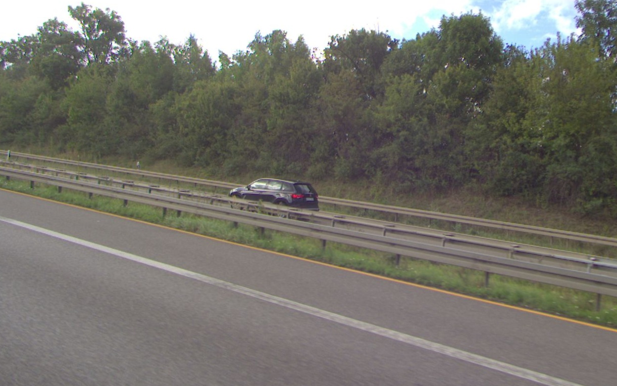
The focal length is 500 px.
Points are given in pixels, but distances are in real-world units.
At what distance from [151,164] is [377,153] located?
815 inches

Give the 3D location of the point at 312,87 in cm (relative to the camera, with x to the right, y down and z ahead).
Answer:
(37, -750, 3730)

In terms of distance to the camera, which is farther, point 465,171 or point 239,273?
point 465,171

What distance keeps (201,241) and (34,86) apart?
58332 mm

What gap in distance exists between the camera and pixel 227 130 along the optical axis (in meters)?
39.3

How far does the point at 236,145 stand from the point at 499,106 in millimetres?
19371

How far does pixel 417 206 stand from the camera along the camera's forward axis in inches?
1060

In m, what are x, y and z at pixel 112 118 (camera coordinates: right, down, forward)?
(-17.21, -6.34, 47.57)

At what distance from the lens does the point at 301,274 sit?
8864mm

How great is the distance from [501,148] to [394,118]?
6692 mm

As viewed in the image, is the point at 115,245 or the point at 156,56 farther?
the point at 156,56

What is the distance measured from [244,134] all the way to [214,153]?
3.08 metres

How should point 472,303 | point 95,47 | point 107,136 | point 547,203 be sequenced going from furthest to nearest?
point 95,47 > point 107,136 > point 547,203 > point 472,303

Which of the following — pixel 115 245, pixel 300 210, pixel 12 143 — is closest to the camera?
pixel 115 245

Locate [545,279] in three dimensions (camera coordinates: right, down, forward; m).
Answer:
(4.13, 1.45, 8.22)

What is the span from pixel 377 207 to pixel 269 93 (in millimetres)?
14585

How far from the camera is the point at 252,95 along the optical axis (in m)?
42.0

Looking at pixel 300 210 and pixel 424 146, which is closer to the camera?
pixel 300 210

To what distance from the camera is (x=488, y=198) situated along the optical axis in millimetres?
25713

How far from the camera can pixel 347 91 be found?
34.7 metres

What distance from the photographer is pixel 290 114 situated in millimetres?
35402

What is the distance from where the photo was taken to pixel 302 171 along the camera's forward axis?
33.7 metres

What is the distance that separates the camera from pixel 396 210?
25.5 m
